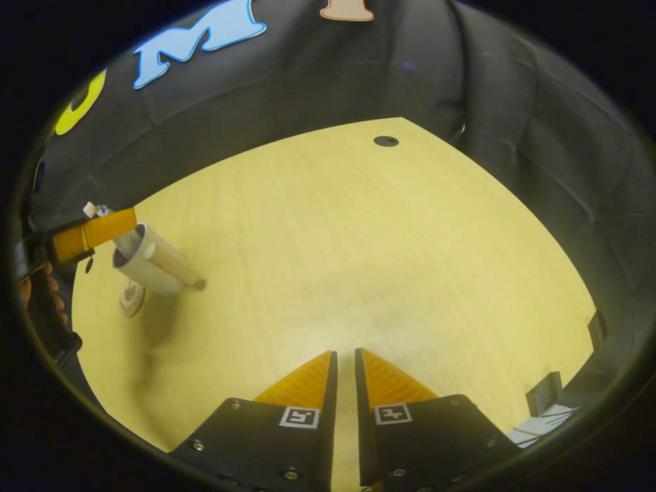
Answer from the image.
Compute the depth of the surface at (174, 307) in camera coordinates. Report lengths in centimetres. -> Roughly 26 centimetres
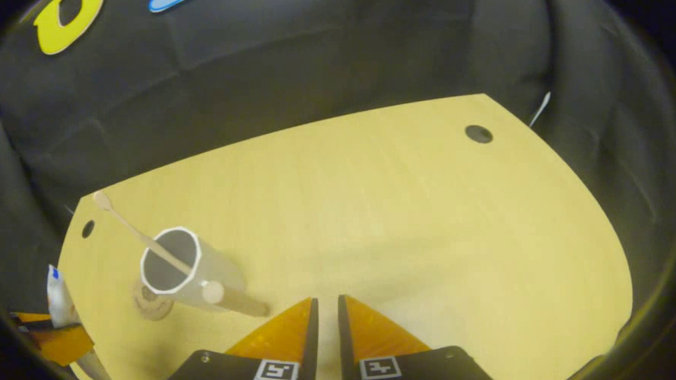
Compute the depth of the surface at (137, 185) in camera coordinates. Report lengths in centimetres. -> Roughly 40 centimetres
